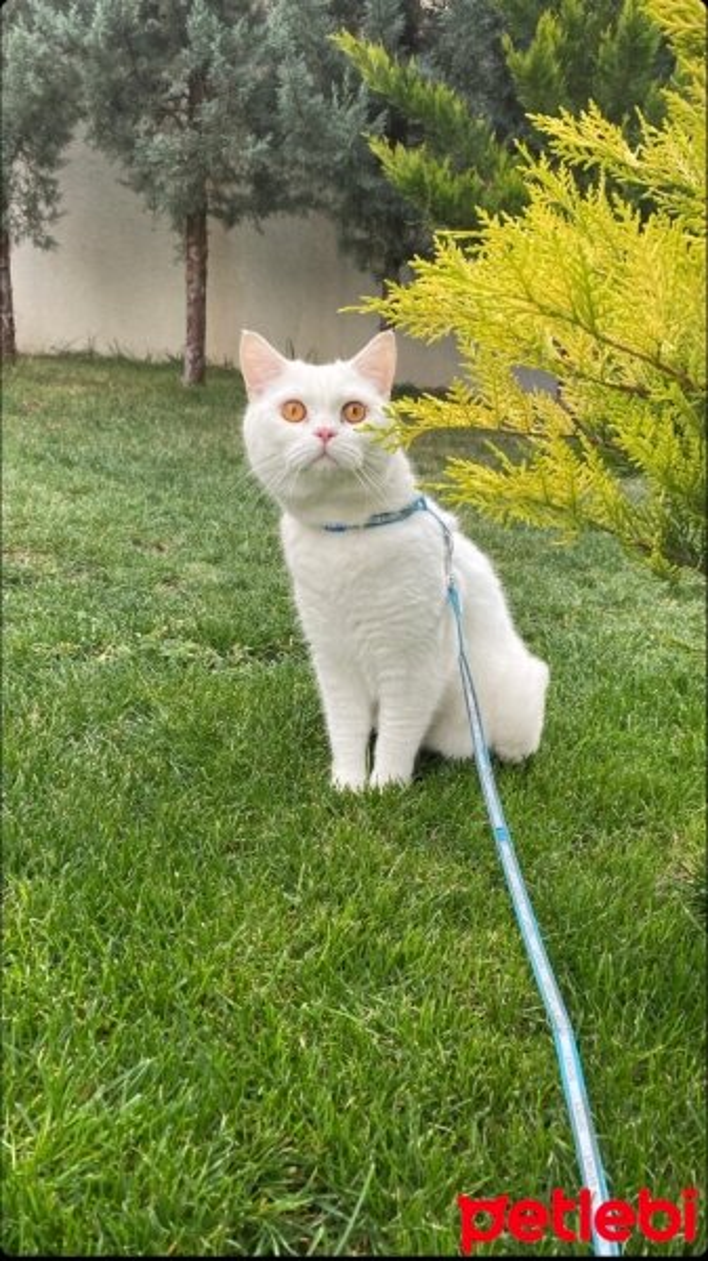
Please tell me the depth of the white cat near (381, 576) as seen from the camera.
Around 90 cm
